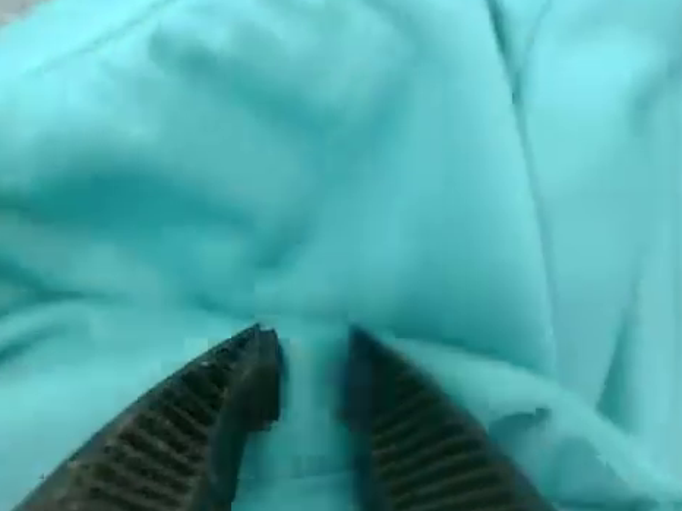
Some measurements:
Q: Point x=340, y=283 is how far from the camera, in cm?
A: 12.1 cm
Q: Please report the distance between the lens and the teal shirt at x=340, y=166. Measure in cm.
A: 11.6 cm
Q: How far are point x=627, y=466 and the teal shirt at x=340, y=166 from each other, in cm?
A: 7.5 cm
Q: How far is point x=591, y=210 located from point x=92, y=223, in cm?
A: 8.7 cm
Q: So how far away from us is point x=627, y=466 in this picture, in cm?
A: 12.2 cm
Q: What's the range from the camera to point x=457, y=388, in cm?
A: 11.7 cm
